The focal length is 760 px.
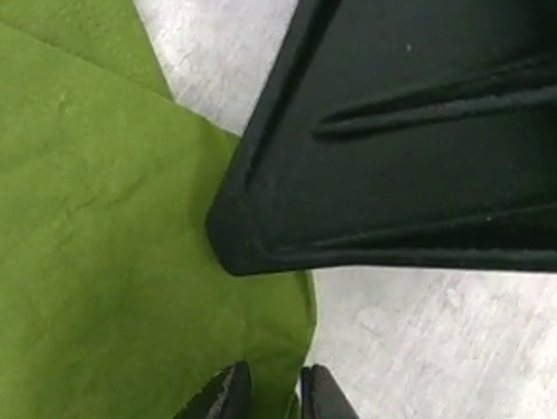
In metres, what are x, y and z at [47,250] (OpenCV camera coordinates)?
(-0.041, 0.007, 0.135)

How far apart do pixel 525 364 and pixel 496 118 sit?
0.300ft

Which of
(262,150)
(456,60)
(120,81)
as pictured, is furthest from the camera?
(120,81)

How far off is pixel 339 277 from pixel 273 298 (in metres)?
0.023

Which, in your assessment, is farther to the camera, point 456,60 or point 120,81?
point 120,81

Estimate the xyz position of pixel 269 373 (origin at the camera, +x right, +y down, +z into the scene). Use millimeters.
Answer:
(-2, 33, 149)

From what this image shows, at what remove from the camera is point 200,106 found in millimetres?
167

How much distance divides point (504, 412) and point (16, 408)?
0.111 meters

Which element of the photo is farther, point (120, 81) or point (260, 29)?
point (260, 29)

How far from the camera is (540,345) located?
0.181m

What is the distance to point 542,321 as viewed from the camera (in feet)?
0.596

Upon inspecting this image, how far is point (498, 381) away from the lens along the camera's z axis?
177 mm

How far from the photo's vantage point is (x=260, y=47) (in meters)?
0.172

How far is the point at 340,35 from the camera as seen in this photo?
0.378ft

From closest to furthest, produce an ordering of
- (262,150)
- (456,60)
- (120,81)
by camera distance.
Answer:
(456,60) → (262,150) → (120,81)

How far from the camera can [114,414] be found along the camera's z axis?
135 mm

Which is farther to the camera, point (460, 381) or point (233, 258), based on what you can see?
point (460, 381)

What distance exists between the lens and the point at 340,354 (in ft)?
0.551

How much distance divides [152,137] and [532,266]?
77mm

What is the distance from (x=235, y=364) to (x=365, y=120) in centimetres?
5.8

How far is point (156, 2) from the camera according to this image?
0.551 ft

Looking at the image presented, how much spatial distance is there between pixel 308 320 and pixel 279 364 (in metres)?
0.014

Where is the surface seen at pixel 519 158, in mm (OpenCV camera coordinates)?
(35, -7, 110)
